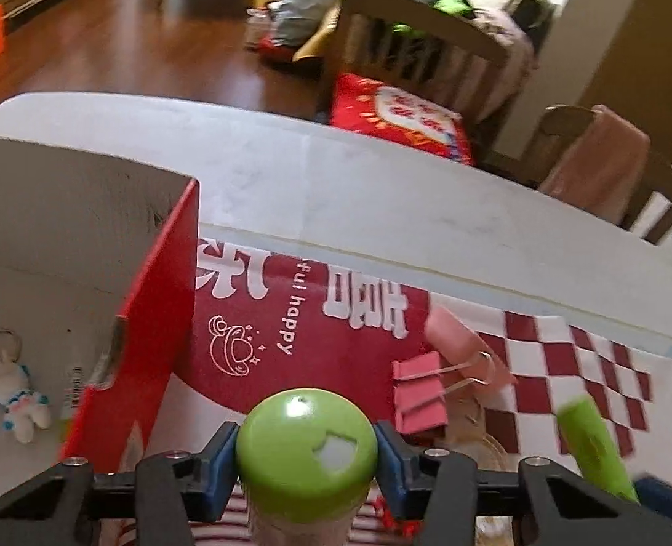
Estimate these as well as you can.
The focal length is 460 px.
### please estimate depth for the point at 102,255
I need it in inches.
9.9 in

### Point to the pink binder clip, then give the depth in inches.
418,395, 10.8 in

